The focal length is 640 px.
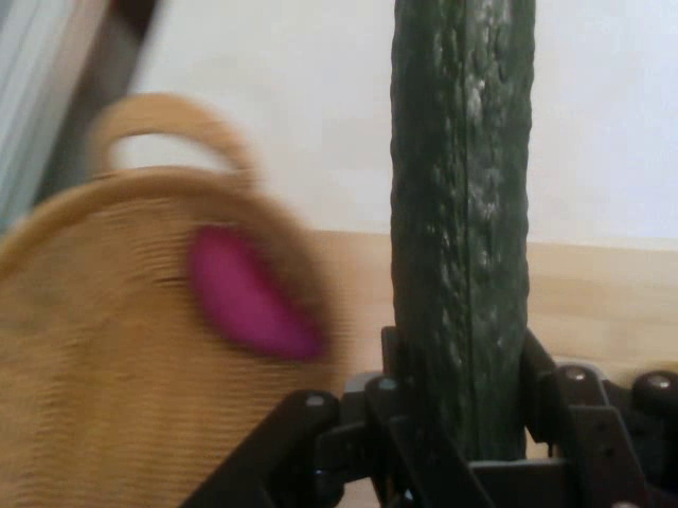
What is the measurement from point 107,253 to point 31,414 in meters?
0.113

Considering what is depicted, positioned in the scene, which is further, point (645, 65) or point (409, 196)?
point (645, 65)

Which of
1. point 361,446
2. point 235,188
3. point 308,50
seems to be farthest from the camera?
point 308,50

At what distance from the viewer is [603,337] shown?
0.382 m

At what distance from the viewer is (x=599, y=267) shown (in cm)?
39.6

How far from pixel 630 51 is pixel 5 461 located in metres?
0.484

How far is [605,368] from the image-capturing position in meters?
0.377

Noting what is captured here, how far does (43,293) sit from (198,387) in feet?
0.393

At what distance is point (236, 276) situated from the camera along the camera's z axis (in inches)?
15.79

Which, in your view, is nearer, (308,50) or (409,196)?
(409,196)

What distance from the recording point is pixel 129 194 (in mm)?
411

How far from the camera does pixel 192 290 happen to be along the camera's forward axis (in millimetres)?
421

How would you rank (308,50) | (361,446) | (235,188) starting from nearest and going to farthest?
(361,446)
(235,188)
(308,50)

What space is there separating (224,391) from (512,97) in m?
0.312

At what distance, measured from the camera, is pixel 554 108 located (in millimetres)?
434

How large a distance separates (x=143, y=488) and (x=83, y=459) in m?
0.046

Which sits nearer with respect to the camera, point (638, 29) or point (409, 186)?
point (409, 186)

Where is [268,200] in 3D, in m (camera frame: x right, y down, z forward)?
(-0.043, -0.032, 0.389)

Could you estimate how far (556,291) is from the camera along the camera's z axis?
39.6 centimetres

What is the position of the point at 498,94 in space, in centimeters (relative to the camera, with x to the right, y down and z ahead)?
(3.4, -3.5, 14.0)

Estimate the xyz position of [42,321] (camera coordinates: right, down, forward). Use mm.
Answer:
(-195, 45, 425)

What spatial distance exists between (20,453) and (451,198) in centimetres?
37.2

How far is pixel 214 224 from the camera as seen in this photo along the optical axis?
0.413 metres
